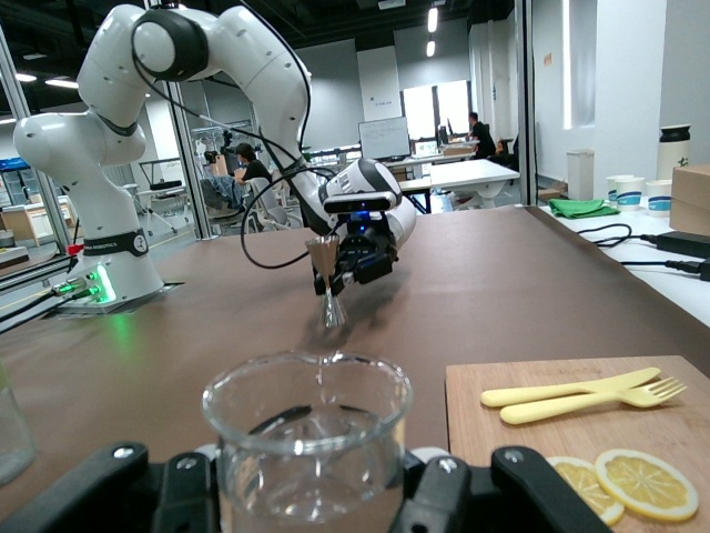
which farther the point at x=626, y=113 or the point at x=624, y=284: The point at x=626, y=113
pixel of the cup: x=304, y=444
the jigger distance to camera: 58.0 centimeters
